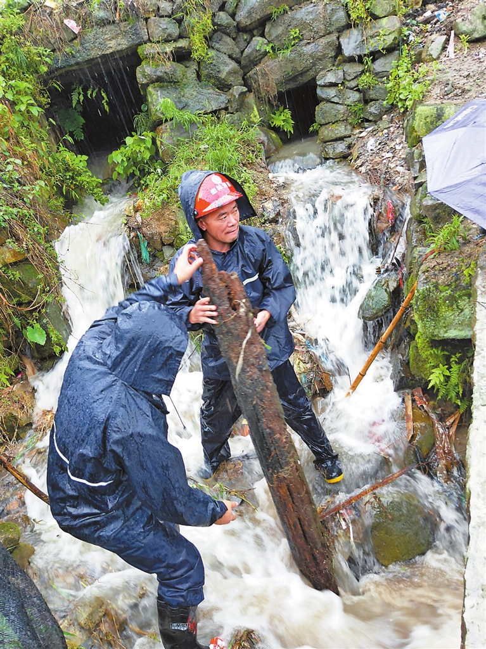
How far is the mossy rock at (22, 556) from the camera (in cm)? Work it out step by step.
Edges: (32, 545), (17, 562)
Real size ≈ 20.7 cm
Size in pixels = √((32 - 17)² + (562 - 545)²) = 23 px
Focal length ≈ 420 px
Depth = focal length · real size / size in pixels = 420 · 20.7 / 23 = 378.0 cm
